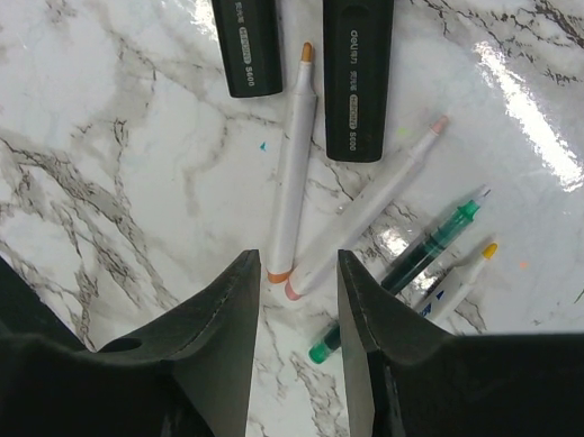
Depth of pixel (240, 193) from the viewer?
218 millimetres
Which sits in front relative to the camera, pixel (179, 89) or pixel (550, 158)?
Pixel (550, 158)
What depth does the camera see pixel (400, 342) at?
74 millimetres
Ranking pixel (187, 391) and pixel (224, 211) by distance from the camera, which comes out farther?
Pixel (224, 211)
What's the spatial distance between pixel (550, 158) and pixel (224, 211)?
150 millimetres
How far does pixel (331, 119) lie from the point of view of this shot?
182 millimetres
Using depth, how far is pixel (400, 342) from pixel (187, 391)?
35 millimetres
